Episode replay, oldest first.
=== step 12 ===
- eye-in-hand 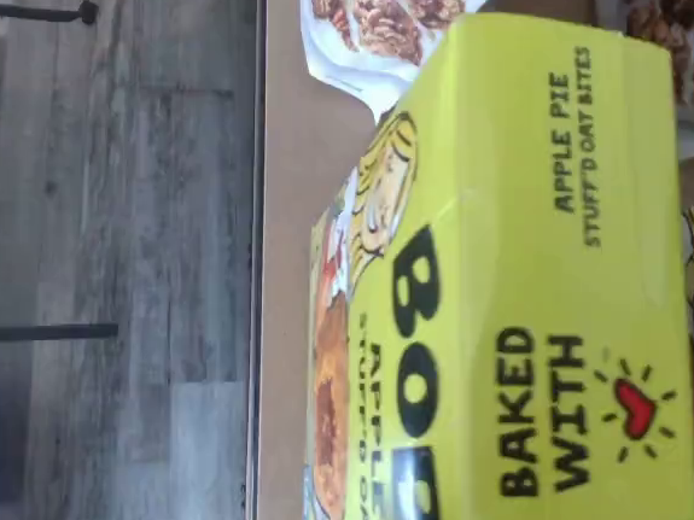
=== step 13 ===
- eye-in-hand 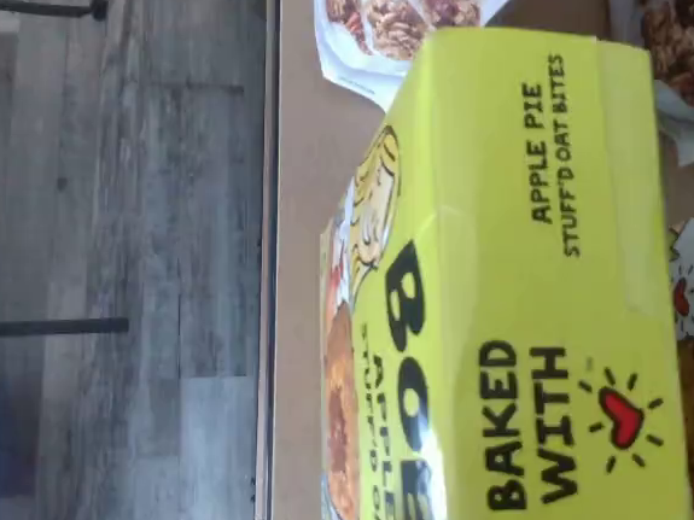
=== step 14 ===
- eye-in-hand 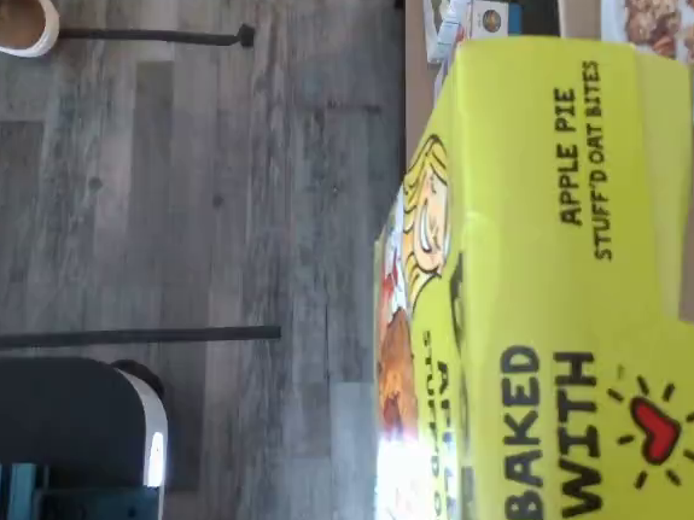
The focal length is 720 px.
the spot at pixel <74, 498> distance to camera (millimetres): 628
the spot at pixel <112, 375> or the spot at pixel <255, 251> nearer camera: spot at pixel <112, 375>
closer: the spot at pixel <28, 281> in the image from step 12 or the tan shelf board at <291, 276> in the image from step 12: tan shelf board at <291, 276> in the image from step 12
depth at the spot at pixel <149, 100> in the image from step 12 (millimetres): 1060
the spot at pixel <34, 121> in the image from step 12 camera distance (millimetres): 1032
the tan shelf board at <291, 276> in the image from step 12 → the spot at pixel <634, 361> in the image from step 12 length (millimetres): 175
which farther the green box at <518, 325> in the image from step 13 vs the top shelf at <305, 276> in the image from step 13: top shelf
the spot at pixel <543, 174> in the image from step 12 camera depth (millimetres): 128
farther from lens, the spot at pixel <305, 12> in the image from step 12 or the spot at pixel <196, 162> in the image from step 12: spot at pixel <196, 162> in the image from step 12
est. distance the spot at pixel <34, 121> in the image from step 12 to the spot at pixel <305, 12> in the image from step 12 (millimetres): 855
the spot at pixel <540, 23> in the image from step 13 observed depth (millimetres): 334
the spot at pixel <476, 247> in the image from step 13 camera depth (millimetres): 131
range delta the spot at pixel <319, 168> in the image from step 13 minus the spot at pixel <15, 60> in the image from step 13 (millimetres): -758
